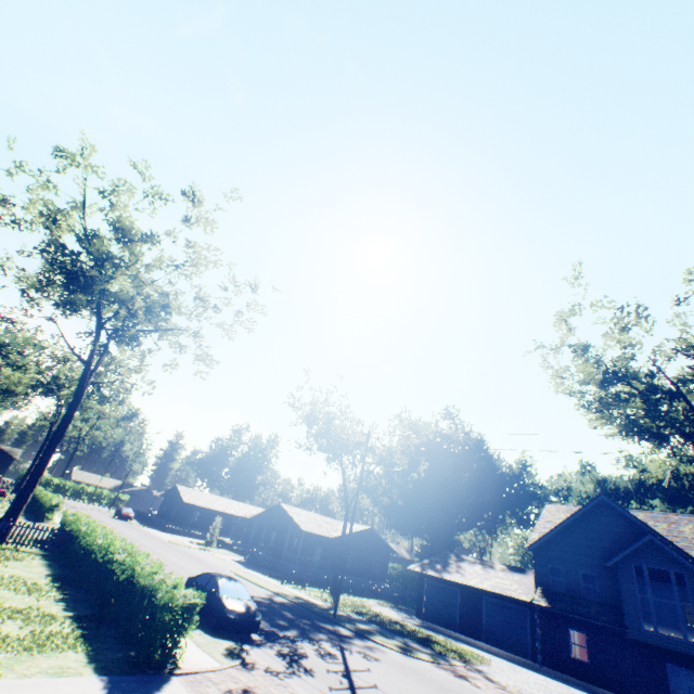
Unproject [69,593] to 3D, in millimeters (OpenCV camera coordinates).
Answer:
(-11191, 9964, 14016)

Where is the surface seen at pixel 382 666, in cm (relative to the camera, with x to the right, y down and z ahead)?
(149, 1352, 1470)

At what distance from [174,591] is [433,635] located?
21.0 m

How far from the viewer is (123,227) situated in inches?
835

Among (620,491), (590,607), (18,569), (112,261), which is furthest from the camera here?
(620,491)

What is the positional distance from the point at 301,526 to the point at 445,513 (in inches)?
1146

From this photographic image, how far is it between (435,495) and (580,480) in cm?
2656

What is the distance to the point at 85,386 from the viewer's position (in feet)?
75.6

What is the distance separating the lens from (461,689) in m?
14.3

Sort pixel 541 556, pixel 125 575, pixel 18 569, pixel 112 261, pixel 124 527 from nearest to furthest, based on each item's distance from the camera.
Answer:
pixel 125 575 < pixel 18 569 < pixel 112 261 < pixel 541 556 < pixel 124 527

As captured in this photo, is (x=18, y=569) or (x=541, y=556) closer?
(x=18, y=569)

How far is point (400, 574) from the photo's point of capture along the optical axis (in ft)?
176

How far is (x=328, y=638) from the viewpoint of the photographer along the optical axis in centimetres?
1695

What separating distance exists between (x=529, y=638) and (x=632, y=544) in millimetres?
9900

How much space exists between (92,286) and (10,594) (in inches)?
650

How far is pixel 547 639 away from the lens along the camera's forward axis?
23.9 meters

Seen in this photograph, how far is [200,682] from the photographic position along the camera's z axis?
945 cm

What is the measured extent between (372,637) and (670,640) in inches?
661

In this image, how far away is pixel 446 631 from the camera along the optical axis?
27.0 meters

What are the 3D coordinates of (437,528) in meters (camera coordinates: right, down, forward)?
(14.69, 29.46, 56.28)

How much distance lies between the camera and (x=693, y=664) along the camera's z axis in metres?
19.2

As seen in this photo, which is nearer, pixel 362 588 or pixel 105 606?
pixel 105 606

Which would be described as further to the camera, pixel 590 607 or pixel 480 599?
pixel 480 599
